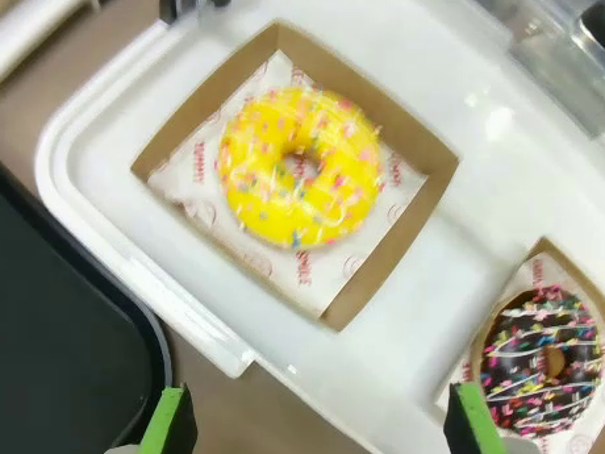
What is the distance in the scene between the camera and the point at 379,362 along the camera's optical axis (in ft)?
0.875

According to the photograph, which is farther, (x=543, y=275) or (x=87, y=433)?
(x=543, y=275)

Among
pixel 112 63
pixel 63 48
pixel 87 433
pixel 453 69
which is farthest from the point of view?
pixel 453 69

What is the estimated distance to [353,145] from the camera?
0.254 meters

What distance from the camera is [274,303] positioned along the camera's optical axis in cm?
26.4

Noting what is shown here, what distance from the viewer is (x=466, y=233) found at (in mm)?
295

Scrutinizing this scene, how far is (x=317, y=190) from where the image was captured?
247 millimetres

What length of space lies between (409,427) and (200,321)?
136 mm

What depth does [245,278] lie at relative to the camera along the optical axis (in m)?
0.265

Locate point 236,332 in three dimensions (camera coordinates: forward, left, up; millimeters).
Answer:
(254, 36, -57)

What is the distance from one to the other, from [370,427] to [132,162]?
7.77 inches

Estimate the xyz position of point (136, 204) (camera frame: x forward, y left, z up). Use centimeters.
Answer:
(26.3, 9.6, 1.3)

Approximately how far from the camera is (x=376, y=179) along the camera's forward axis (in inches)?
10.12

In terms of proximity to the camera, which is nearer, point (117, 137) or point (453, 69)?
point (117, 137)

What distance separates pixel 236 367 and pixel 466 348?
0.136 meters

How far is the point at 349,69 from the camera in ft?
0.888

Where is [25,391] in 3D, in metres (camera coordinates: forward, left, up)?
(0.236, 0.165, -0.096)

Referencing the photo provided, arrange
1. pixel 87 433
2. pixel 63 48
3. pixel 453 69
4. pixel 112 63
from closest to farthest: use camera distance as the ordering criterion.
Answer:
pixel 87 433 < pixel 112 63 < pixel 63 48 < pixel 453 69

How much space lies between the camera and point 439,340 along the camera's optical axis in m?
0.276

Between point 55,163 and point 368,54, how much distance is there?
0.710 feet

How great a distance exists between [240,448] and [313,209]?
5.54 inches

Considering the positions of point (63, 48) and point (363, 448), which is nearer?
point (363, 448)

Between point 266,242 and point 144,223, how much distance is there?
7.1 centimetres
